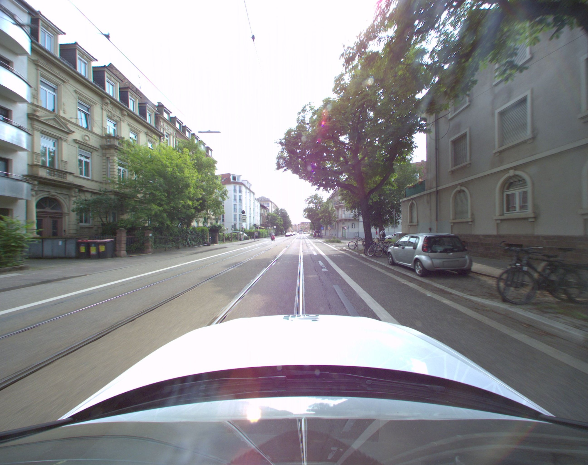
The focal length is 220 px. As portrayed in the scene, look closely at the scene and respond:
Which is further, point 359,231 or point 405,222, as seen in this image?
point 359,231

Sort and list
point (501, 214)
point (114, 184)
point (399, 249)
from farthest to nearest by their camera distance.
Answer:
point (114, 184) → point (501, 214) → point (399, 249)

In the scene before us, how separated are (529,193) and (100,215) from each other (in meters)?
23.6

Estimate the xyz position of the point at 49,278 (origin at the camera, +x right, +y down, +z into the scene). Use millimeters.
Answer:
(-8627, 1615, 7630)

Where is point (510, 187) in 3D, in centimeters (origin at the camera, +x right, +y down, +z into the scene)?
(956, -195, 990)

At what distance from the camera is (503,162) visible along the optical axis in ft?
31.9

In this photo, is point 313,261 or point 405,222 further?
point 405,222

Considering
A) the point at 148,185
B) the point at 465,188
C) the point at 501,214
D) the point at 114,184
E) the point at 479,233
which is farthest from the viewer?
the point at 114,184

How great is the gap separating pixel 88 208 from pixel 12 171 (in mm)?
3791

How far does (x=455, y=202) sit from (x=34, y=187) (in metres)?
25.8

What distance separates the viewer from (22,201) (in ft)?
43.8

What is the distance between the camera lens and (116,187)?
16466 millimetres

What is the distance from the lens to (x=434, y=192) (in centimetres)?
1476

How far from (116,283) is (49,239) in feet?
34.8

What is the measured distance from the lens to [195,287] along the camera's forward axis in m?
6.23

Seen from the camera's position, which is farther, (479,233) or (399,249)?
(479,233)

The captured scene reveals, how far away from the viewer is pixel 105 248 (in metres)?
12.8

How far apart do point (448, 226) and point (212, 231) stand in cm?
2586

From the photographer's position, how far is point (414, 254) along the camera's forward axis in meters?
8.04

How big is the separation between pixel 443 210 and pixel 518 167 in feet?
16.3

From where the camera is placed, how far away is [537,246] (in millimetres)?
4483

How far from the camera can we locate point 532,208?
8.47 meters

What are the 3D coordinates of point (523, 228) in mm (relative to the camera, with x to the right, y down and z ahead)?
(9130, -89, 8924)
